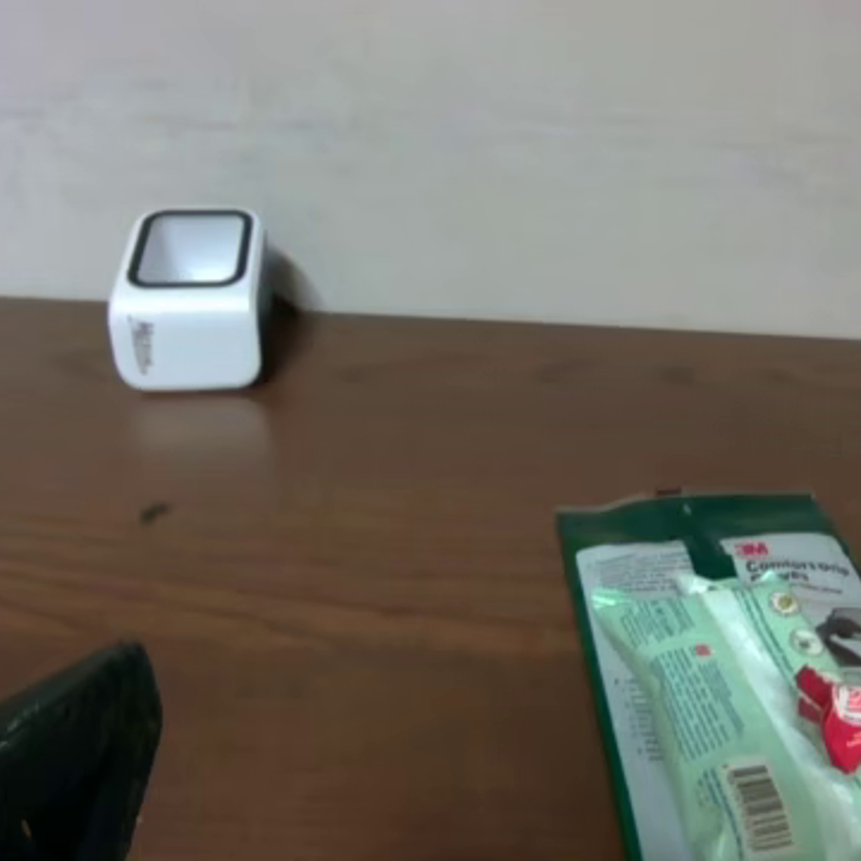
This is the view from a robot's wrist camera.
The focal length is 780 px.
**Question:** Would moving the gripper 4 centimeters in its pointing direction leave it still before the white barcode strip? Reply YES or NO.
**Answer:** YES.

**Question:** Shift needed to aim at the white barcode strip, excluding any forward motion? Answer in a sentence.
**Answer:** Pointing the fingers straight at the white barcode strip calls for a shift of 6.7 centimeters to the right and 13.0 centimeters down.

